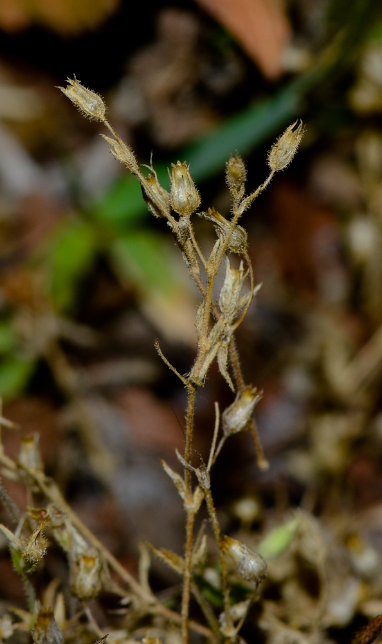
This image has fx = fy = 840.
Prompt: What is the distance between the pale straw-colored capsule at pixel (183, 190) and the slender stem at pixel (221, 558), measured point to point, in centimeters? A rough figure will do.
Response: About 5cm.

Prompt: From this vantage point, how far off is the dried seed capsule at pixel (231, 290), in centimeters? A rough figure will do.
Response: About 10cm.

